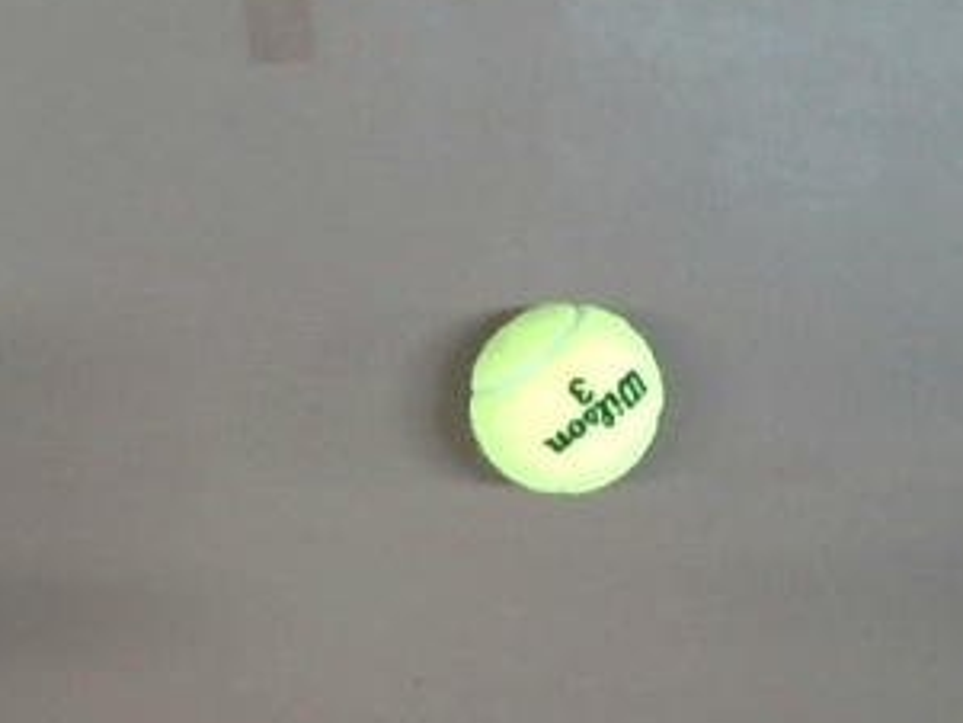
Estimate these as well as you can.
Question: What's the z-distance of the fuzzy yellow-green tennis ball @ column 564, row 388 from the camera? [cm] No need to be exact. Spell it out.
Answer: Forty-two centimetres

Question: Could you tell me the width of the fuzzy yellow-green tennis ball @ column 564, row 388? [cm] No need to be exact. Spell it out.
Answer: Seven centimetres

